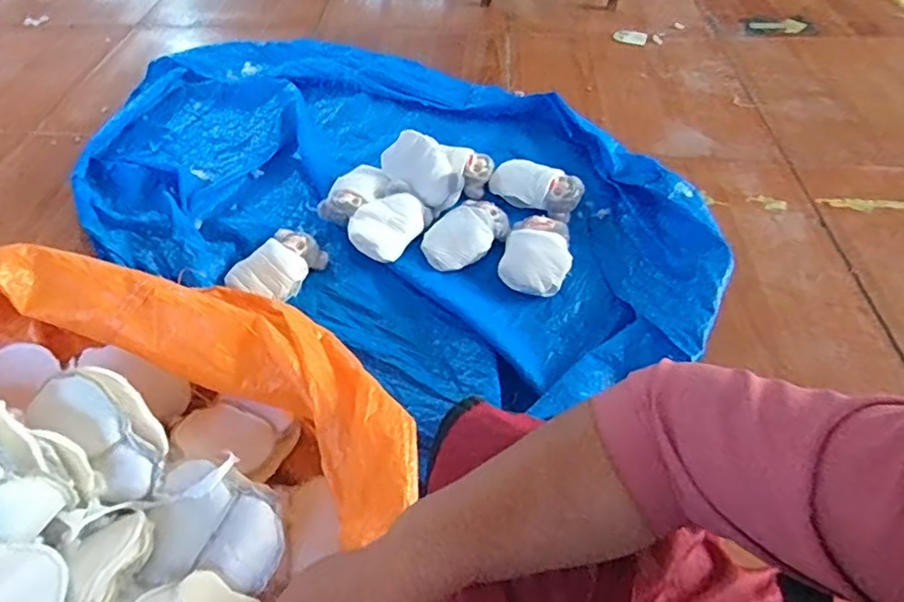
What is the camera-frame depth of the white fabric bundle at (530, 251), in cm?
107.5
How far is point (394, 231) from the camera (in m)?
1.116
